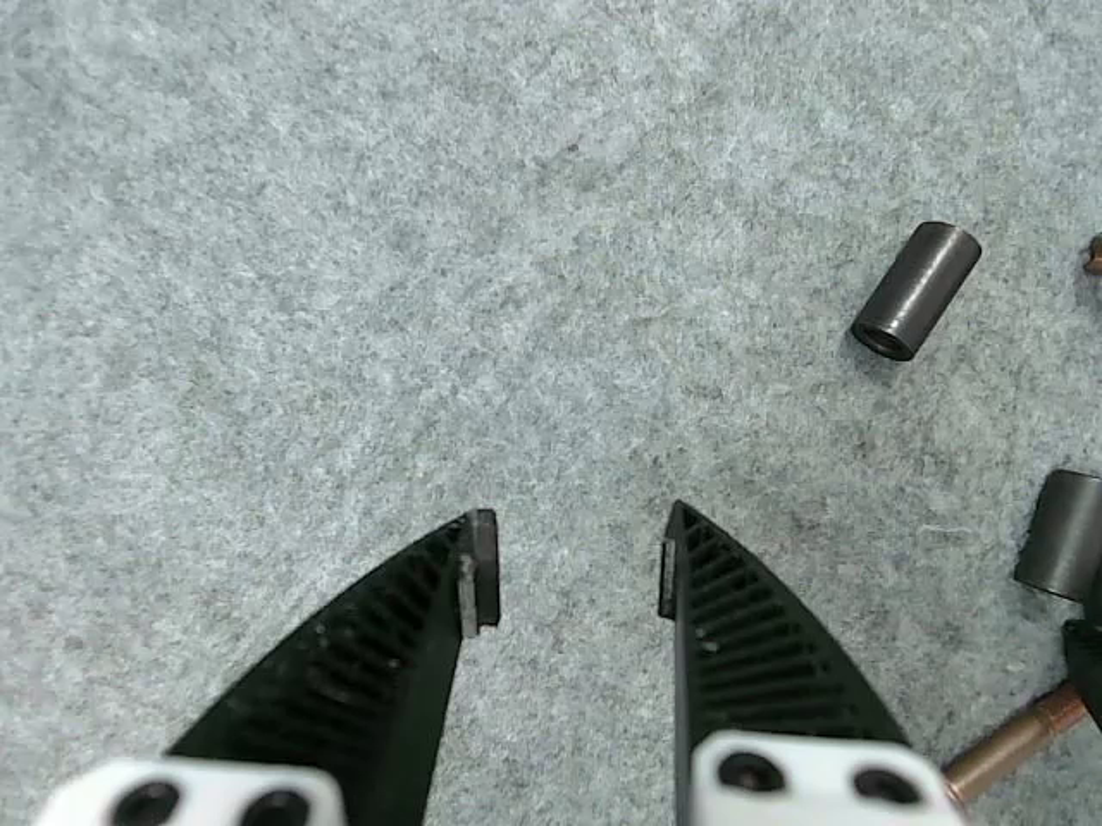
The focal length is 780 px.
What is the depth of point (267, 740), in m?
0.08
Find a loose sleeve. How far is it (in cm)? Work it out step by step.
Pixel: (916, 289)
Edges: (875, 351), (958, 227)
Size in pixels = √((958 − 875)² + (351 − 227)²) = 149 px
True size ≈ 3.4 cm
Distance from the camera = focal length × true size / size in pixels = 780 × 3.4 / 149 = 17.8 cm
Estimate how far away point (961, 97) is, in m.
0.20
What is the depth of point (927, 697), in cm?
20.7
